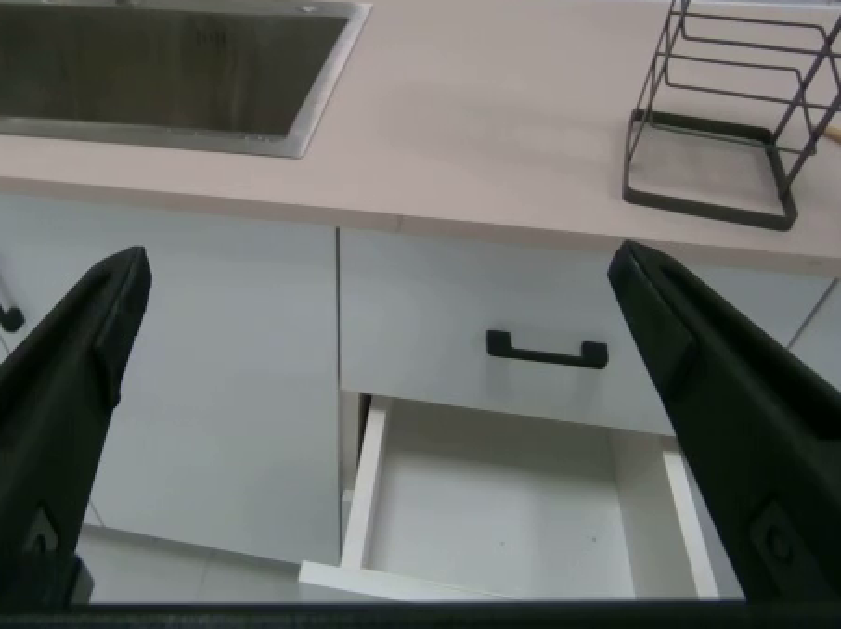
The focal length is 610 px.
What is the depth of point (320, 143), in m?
0.54
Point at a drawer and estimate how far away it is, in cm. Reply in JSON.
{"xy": [515, 507], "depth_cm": 72.6}
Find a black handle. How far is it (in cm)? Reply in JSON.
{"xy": [593, 360], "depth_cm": 52.3}
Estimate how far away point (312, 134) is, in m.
0.55
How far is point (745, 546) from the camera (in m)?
0.09
